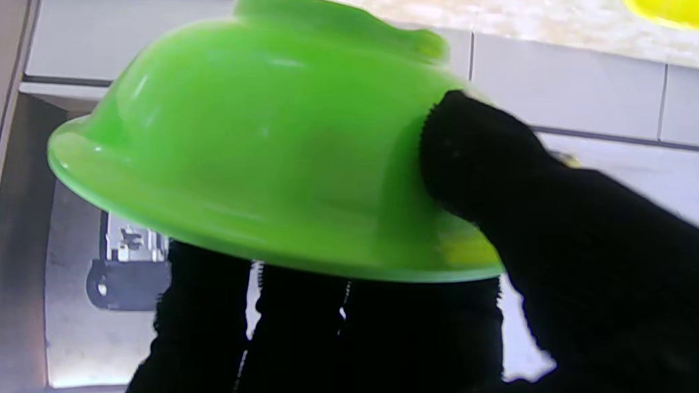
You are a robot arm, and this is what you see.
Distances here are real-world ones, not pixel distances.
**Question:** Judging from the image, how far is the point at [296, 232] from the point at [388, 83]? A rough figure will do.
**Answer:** 5 cm.

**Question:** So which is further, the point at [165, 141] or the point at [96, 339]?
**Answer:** The point at [96, 339].

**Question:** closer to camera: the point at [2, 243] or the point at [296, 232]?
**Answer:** The point at [296, 232].

